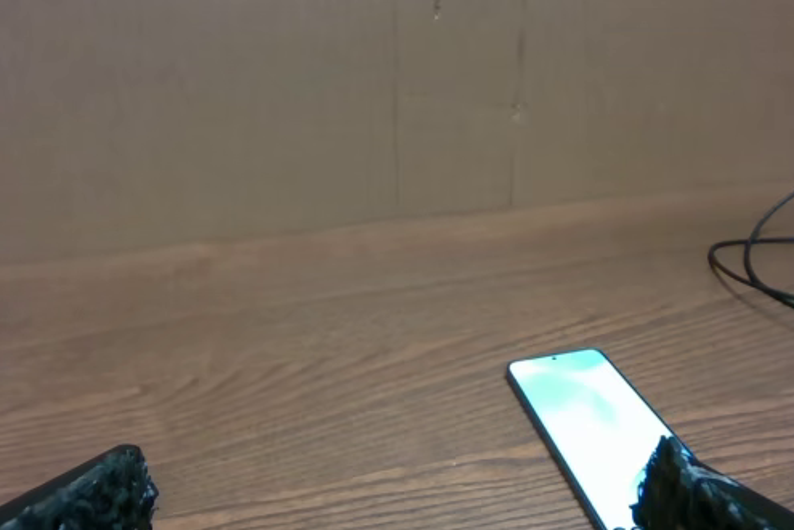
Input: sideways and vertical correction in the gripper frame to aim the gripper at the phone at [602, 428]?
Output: Right: 12.1 centimetres, down: 14.4 centimetres.
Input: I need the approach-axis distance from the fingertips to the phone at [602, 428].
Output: Approx. 17.9 centimetres.
